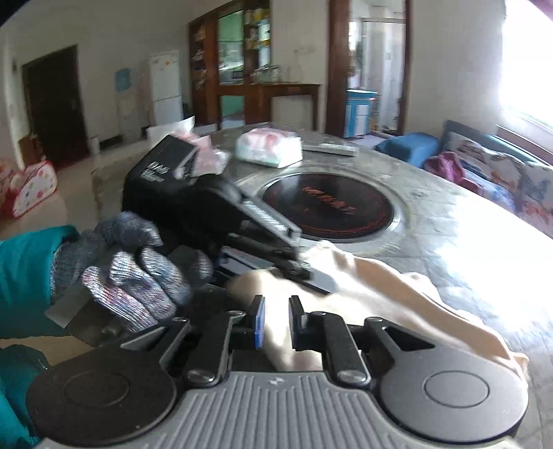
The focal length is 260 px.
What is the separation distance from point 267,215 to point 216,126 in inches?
143.24

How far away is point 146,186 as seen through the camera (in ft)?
0.530

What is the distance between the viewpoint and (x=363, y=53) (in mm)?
3040

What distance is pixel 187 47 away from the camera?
345.7 centimetres

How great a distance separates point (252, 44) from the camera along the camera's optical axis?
2.667 m

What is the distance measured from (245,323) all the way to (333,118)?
2696mm

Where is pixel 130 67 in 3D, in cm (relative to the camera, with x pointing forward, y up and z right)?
(299.1, 284.3, -243.5)

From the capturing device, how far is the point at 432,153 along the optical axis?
4.651 ft

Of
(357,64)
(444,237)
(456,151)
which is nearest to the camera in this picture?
(444,237)

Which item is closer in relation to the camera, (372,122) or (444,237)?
(444,237)

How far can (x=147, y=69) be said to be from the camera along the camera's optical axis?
2983mm

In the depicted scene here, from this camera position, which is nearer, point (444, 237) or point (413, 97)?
point (444, 237)

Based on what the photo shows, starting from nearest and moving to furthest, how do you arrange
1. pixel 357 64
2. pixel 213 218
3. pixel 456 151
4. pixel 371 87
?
pixel 213 218, pixel 456 151, pixel 357 64, pixel 371 87

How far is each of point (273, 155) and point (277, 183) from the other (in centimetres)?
7.4

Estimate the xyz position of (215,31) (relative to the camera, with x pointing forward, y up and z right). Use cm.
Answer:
(308.3, 343.7, -102.5)

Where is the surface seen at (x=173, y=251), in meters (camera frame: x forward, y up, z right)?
(0.176, -0.009, -0.076)

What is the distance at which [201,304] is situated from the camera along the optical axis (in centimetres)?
23.9

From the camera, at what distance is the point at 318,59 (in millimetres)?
2064

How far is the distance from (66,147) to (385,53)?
17.462 ft

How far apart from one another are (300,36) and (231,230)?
2830 millimetres

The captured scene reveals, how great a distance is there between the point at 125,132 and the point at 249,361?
4562 mm

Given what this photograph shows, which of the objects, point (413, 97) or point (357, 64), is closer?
point (413, 97)

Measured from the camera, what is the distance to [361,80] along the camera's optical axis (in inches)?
130.37
